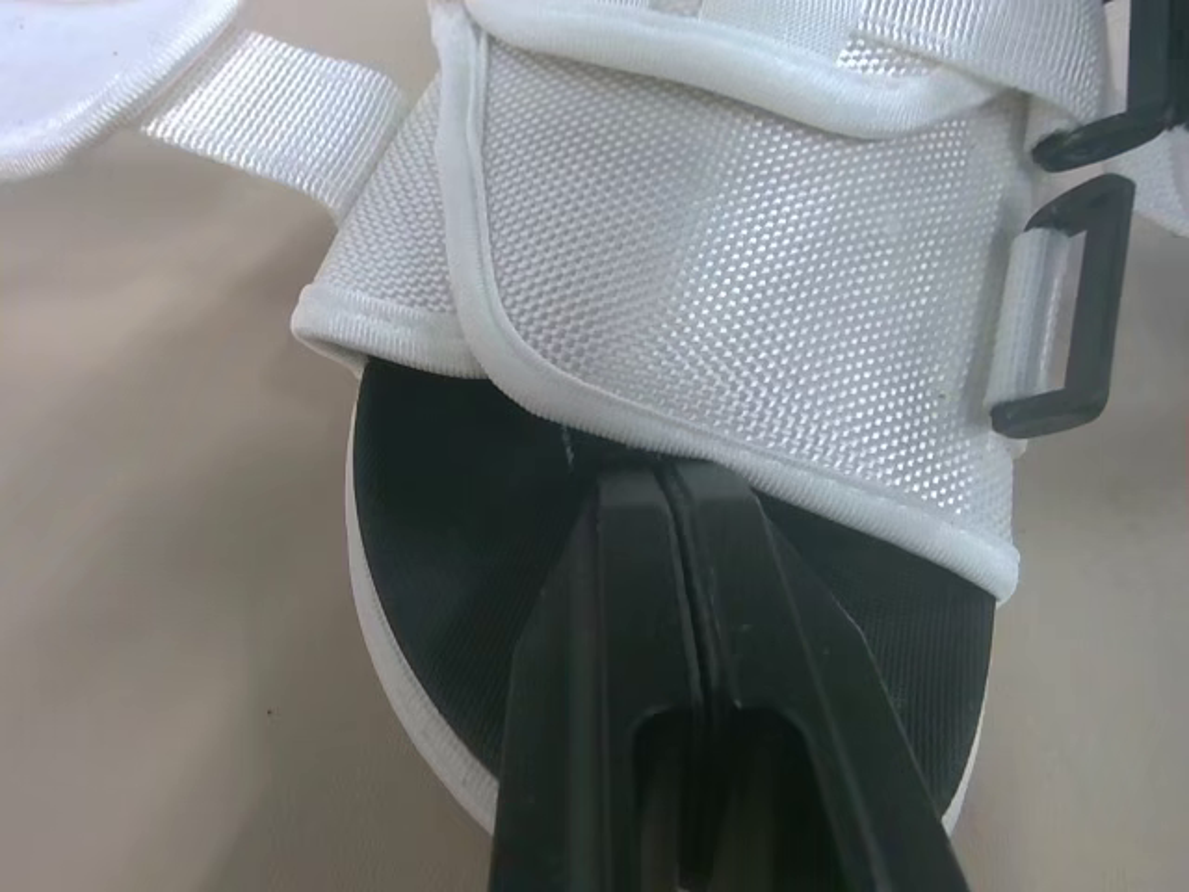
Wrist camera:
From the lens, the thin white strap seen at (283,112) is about 5 inches away.
